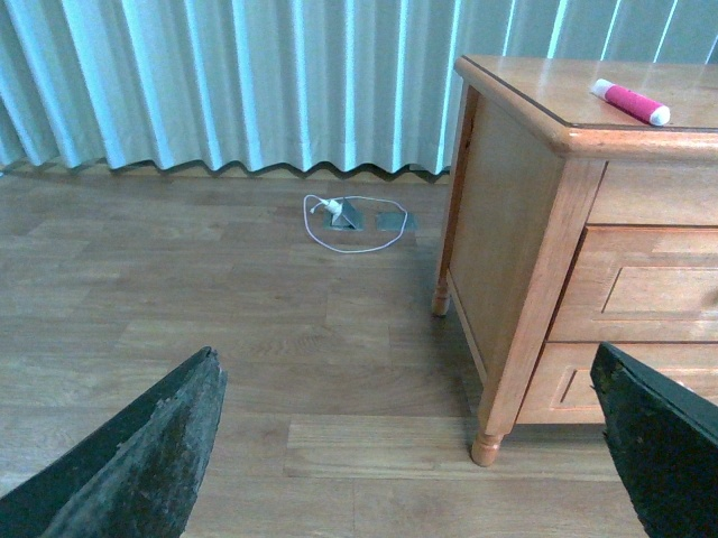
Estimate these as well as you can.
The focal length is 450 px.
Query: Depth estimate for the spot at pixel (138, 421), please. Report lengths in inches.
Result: 2.9 in.
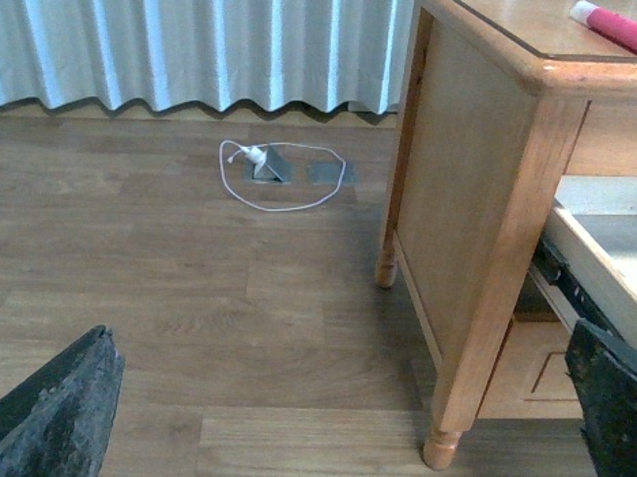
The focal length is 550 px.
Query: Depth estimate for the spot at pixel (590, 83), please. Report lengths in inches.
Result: 14.9 in.
